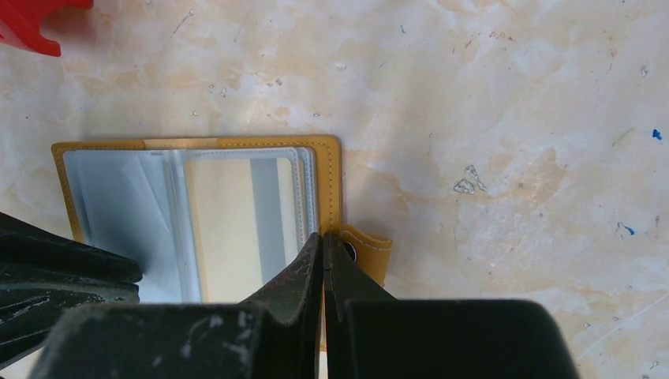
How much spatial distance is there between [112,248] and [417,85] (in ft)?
0.614

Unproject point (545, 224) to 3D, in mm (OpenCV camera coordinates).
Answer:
(81, 13, 130)

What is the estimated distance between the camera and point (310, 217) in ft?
0.515

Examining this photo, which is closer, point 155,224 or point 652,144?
point 652,144

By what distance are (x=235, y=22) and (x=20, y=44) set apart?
91 mm

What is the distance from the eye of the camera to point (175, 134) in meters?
0.169

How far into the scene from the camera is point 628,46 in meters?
0.112

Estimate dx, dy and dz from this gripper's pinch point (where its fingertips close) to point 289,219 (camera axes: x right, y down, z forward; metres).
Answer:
(-0.017, -0.007, 0.011)

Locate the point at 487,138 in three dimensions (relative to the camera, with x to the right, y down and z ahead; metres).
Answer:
(0.059, -0.020, 0.130)

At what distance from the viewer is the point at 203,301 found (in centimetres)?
18.3

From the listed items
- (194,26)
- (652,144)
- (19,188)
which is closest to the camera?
(652,144)

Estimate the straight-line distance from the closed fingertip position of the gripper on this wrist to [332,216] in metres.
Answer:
0.011

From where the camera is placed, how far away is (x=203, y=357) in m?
0.031

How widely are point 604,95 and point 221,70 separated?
152 millimetres

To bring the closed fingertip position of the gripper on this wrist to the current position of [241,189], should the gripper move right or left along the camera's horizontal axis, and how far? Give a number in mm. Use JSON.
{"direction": "left", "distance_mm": 41}

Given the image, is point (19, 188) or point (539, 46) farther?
point (19, 188)

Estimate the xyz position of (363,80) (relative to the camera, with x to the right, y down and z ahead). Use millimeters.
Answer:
(12, -45, 139)

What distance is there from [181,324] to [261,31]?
0.141 m

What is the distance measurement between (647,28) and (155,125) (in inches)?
7.98

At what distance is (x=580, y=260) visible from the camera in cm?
12.9

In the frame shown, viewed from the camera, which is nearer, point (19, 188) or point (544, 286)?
point (544, 286)

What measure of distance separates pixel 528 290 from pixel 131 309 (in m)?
0.145

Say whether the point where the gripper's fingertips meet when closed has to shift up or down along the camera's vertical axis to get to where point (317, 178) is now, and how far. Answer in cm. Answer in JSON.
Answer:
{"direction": "up", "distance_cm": 2.7}

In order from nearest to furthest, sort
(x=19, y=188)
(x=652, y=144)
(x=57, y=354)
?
(x=57, y=354), (x=652, y=144), (x=19, y=188)

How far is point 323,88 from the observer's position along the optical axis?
0.144 meters

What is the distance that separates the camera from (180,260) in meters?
0.182

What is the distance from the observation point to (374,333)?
0.106 ft
